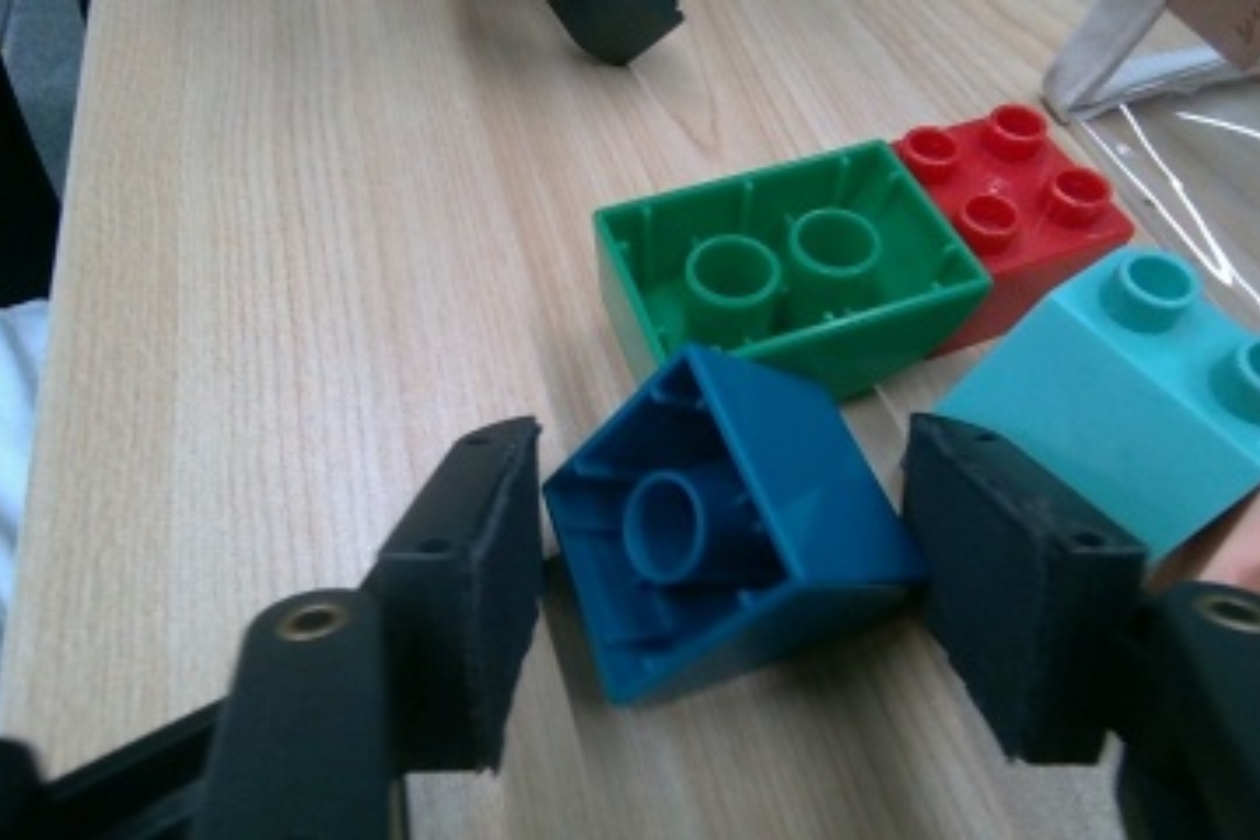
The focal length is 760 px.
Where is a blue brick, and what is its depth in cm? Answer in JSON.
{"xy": [736, 551], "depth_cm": 8.0}
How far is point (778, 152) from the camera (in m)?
0.15
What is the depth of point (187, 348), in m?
0.13
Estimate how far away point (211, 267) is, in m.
0.14
